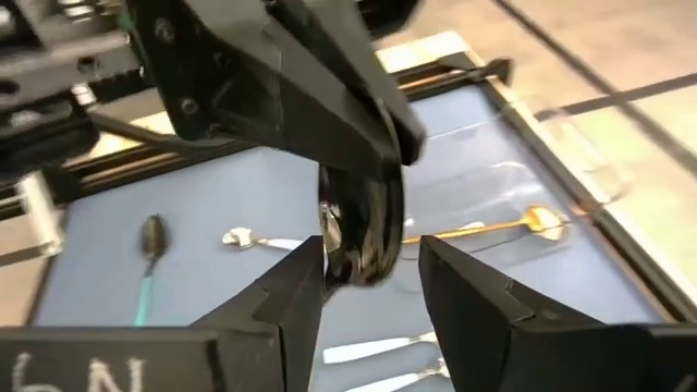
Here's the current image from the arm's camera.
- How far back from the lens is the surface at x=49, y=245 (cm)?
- 53.8 cm.
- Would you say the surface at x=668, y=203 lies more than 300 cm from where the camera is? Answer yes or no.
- No.
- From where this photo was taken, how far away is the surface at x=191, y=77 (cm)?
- 10.1 cm.
